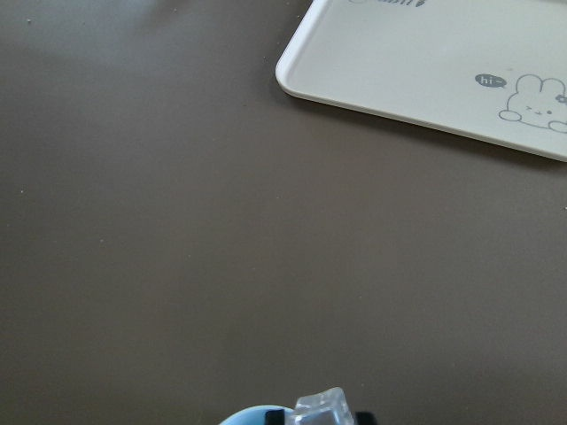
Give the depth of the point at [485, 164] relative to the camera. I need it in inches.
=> 13.9 inches
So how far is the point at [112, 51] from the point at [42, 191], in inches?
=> 7.6 inches
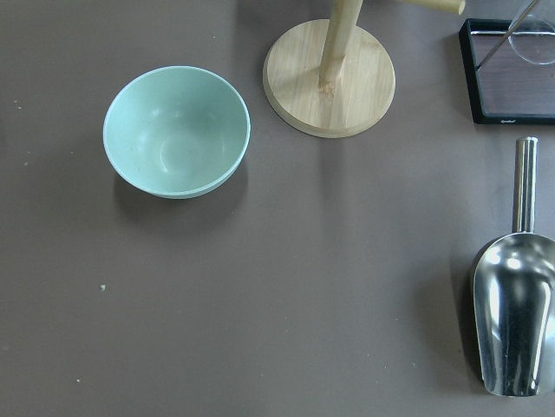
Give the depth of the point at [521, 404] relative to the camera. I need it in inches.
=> 14.2 inches
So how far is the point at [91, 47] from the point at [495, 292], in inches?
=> 19.7 inches
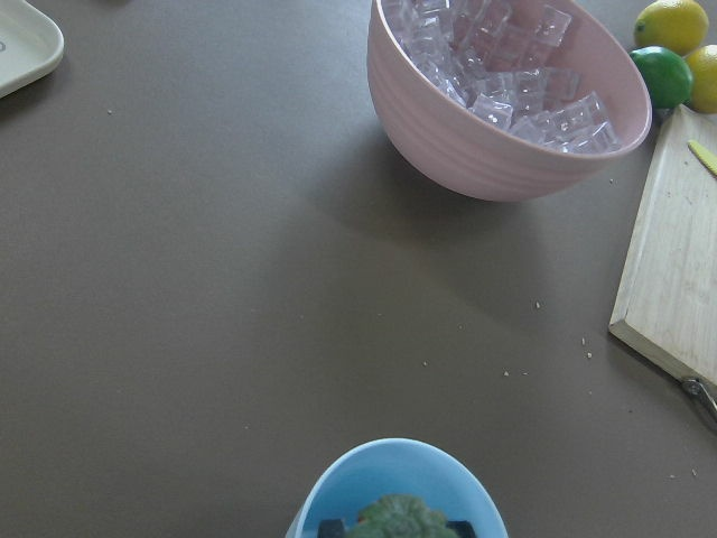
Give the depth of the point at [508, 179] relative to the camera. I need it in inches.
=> 12.3 inches
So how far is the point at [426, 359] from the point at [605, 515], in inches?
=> 5.2 inches
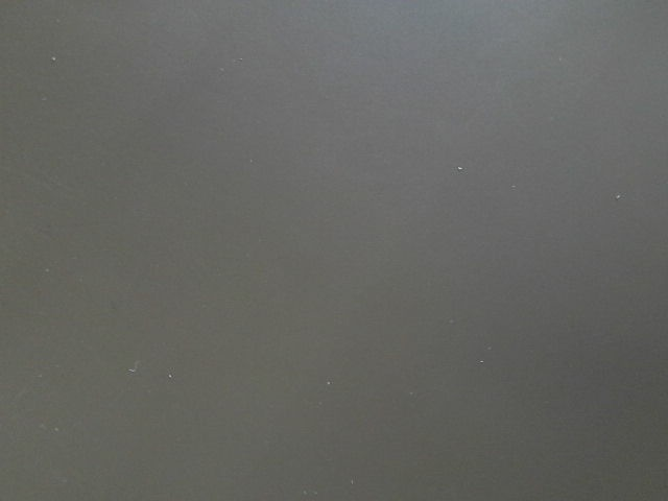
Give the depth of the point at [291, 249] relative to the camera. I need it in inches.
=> 11.1 inches
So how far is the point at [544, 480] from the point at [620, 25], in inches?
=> 12.2 inches
